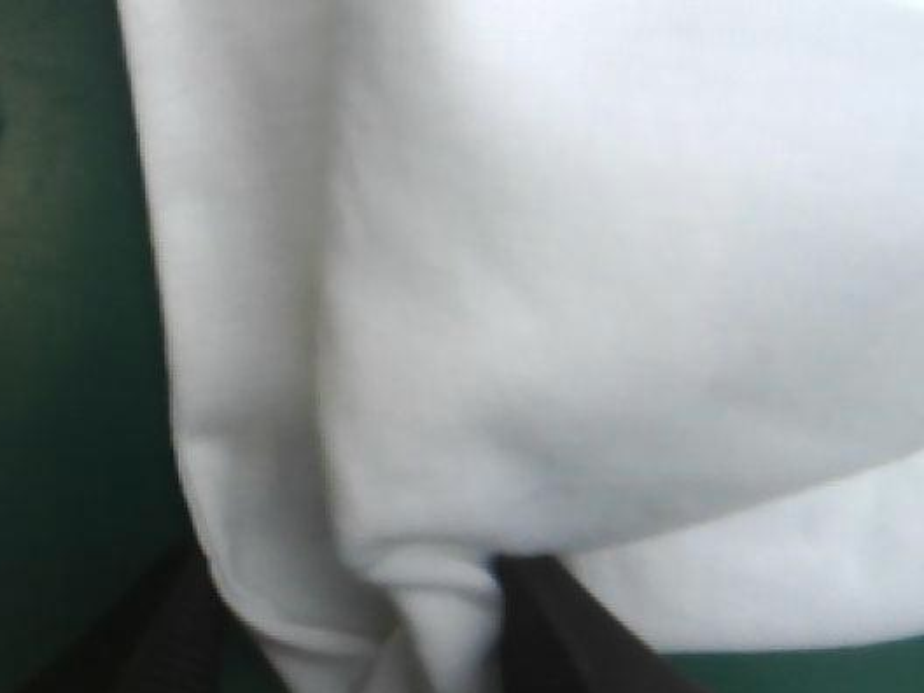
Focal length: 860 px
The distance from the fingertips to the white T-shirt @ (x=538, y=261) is 5.5cm.
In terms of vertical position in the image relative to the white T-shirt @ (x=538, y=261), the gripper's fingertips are further down.
